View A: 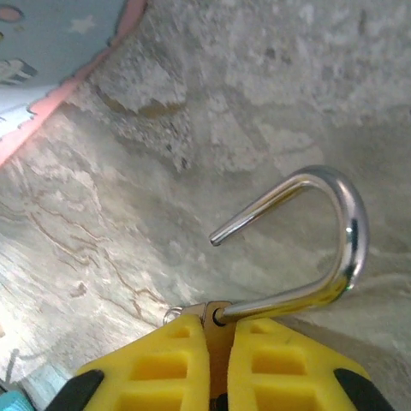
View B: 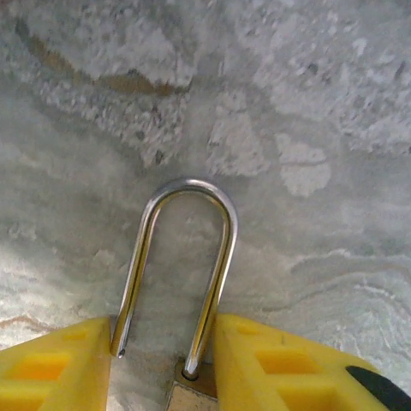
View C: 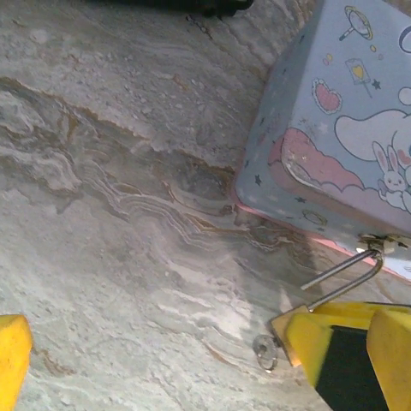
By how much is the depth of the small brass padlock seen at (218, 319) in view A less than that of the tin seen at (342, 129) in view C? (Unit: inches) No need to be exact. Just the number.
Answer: 3
